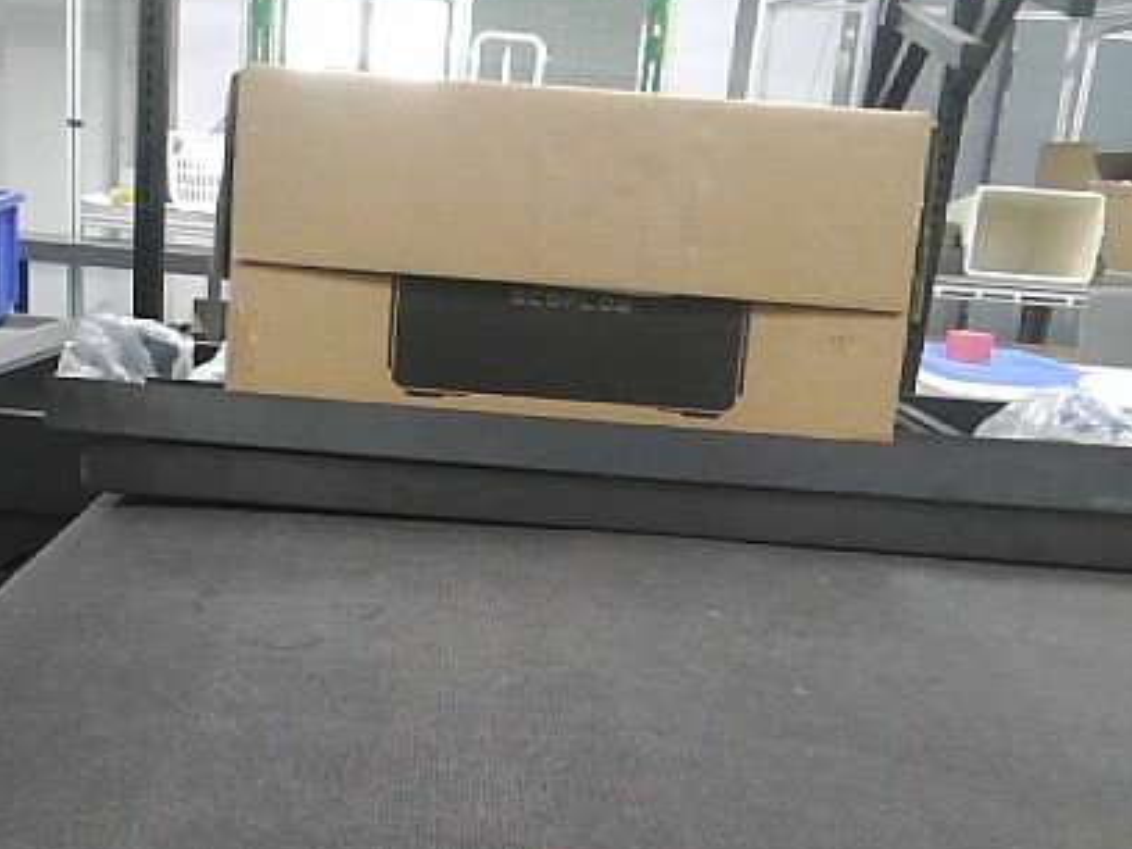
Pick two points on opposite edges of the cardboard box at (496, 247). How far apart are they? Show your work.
Real size: about 47.2 cm
Opposite edges: (231, 228), (912, 278)
Size in pixels = sqrt((912 - 231)^2 + (278 - 228)^2) = 683 px
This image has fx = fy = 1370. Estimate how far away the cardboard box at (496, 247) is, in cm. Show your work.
Depth = focal length * real size / size in pixels = 1370 * 47.2 / 683 = 94.7 cm
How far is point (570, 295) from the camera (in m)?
0.94
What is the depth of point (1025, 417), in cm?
131.6
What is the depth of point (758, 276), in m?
0.95
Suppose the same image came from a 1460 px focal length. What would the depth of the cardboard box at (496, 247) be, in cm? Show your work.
Depth = focal length * real size / size in pixels = 1460 * 47.2 / 683 = 100.9 cm
